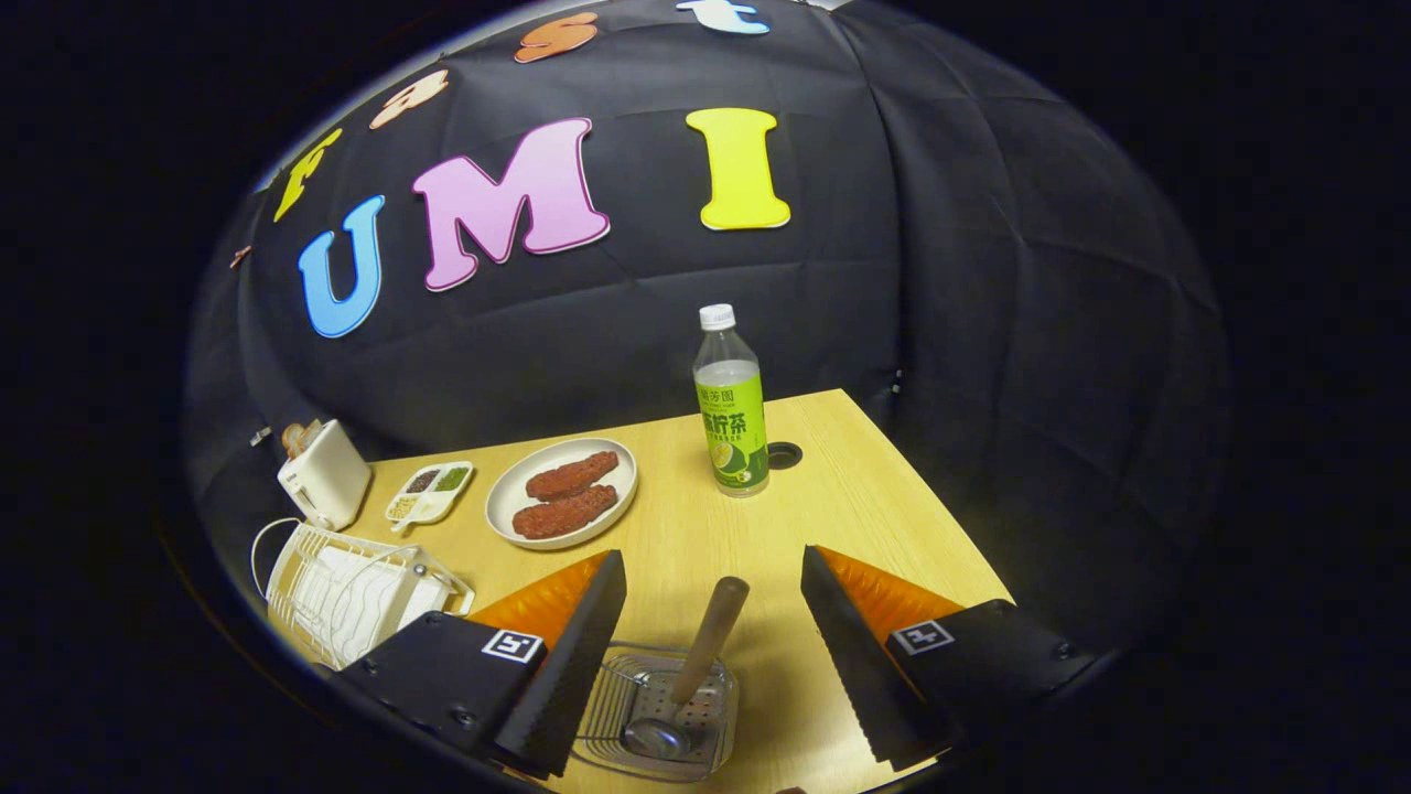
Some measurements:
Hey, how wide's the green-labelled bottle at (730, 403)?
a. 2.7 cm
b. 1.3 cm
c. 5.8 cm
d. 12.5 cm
c

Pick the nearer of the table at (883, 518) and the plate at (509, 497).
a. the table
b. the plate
a

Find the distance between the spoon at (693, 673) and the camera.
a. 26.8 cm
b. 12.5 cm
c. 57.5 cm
b

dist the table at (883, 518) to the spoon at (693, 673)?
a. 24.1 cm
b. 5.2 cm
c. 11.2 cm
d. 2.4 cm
a

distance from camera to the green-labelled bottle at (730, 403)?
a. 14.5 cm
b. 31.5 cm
b

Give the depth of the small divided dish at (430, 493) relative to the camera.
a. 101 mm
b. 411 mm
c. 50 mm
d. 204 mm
b

